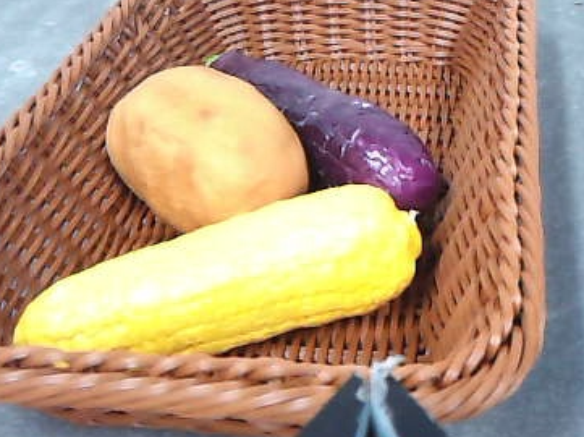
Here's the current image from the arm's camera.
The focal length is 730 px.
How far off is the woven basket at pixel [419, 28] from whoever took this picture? 38.3 cm.
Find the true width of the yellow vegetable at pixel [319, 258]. 4.0 cm.
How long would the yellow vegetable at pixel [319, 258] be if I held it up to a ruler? 13.0 cm.
